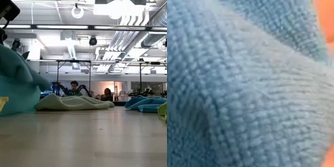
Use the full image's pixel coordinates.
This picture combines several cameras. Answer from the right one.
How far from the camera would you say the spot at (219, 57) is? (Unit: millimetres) 77 millimetres.
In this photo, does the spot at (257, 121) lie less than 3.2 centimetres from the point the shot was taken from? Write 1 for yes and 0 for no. 0
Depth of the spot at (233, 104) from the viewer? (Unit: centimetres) 7.2 centimetres.
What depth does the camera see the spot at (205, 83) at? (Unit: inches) 2.9 inches.
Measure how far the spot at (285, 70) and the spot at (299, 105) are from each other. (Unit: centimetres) 1.0 centimetres.
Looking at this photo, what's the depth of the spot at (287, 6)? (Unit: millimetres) 103 millimetres.
